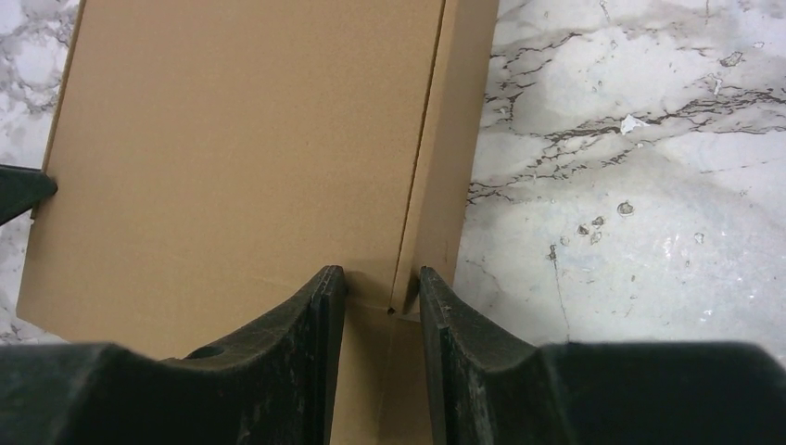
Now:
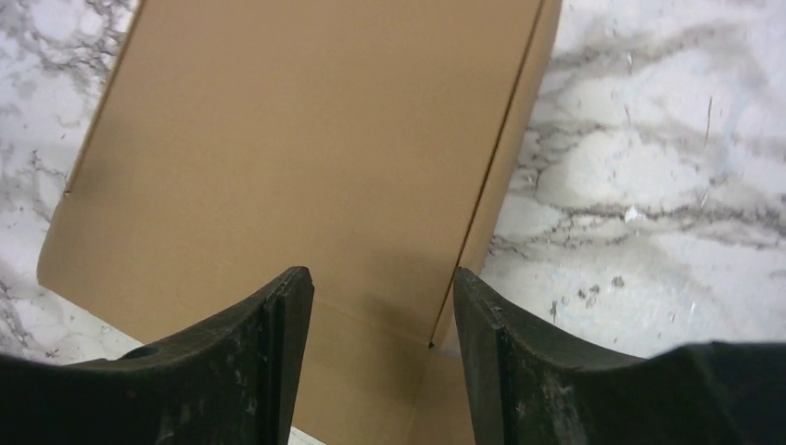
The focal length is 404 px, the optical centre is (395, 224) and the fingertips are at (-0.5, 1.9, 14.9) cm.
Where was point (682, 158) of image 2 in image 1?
[681, 45]
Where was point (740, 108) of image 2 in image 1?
out of view
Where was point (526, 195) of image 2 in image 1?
[501, 129]
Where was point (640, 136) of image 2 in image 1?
[625, 32]
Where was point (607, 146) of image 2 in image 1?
[587, 53]
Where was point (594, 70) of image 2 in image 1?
out of view
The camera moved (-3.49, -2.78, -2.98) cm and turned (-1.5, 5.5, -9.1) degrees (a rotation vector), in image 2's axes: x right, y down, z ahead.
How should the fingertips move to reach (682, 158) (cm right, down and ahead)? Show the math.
In image 1: (681, 45)
Lens distortion: small
With the camera's turn undone = (681, 45) rotated by (1.5, -5.5, 9.1) degrees = (652, 86)
Disparity in y = 86 - 158 = -72 px
Pixels from centre = 86 - 224 = -138 px
Depth = (focal length * move down - pixels from centre * move ahead) / disparity = (404 * (-2.78) - (-138) * (-2.98)) / (-72) = (-1123.12 - 411.24) / (-72) = -1534.36 / (-72) = 21.3 cm
Right of the camera ≈ 15.4 cm
Down from the camera ≈ -3.5 cm
From the fingertips = (right, down, depth) - fingertips = (15.4, -3.5, 21.3) - (-0.5, 1.9, 14.9) = (15.9, -5.4, 6.4) cm
If I closed now, would that point be between the fingertips? no
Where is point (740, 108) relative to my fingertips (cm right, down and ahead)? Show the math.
In image 1: out of view, so can't triangulate
Estimated depth ≈ 20.6 cm
Right of the camera ≈ 17.9 cm
Down from the camera ≈ -6.1 cm
From the fingertips = (right, down, depth) - fingertips = (17.9, -6.1, 20.6) - (-0.5, 1.9, 14.9) = (18.4, -8.0, 5.7) cm
If I closed now, would that point be between the fingertips? no
